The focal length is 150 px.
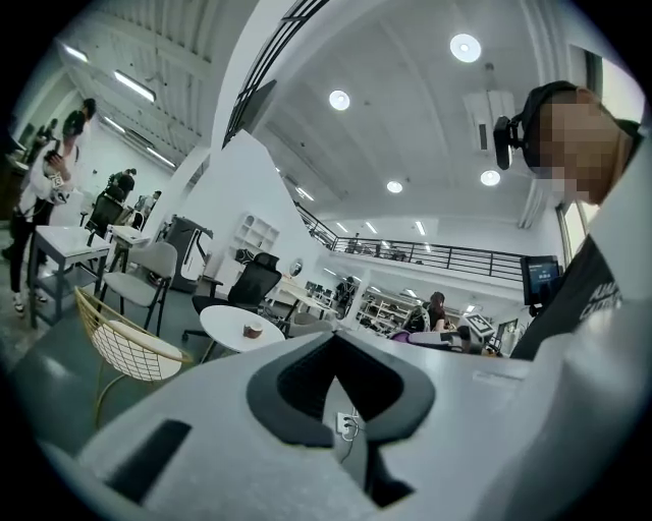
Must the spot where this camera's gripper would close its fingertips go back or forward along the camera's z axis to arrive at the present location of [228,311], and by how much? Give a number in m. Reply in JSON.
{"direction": "forward", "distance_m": 0.714}

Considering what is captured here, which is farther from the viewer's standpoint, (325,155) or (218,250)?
(325,155)

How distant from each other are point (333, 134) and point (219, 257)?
17.353 feet

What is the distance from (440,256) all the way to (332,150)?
5.545 m

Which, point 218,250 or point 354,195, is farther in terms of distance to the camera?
point 354,195

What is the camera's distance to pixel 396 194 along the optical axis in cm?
587.4

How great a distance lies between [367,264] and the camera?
5900 mm

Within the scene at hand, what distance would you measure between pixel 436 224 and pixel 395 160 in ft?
9.137

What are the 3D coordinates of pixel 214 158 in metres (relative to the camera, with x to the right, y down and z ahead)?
(-2.685, -2.259, 2.633)

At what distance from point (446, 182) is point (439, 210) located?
1.090 meters

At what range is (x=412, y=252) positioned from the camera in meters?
5.277

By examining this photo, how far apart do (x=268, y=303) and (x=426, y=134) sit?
6823 mm

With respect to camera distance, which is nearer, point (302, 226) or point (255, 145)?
point (255, 145)

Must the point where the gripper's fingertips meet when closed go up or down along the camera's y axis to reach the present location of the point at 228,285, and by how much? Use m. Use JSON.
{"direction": "down", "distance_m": 0.600}

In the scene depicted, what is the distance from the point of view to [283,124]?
440.1cm

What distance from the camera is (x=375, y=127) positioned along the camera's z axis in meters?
3.921

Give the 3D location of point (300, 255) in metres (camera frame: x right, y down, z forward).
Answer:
(-1.030, -0.040, 4.819)

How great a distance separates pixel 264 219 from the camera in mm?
3836

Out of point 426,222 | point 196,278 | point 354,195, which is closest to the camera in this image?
point 196,278

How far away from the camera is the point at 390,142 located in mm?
4250

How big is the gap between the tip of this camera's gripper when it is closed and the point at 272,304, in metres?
4.370

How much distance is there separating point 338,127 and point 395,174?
8.857ft

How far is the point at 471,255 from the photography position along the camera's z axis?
3870 millimetres

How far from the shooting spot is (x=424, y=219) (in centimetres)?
526.3

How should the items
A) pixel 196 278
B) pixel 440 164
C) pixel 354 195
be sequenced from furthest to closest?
pixel 354 195 → pixel 440 164 → pixel 196 278

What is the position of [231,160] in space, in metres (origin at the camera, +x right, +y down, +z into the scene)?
(-2.448, -2.364, 2.985)

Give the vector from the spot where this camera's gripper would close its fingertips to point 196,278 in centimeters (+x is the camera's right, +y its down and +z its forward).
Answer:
(-228.8, 30.2, 196.1)
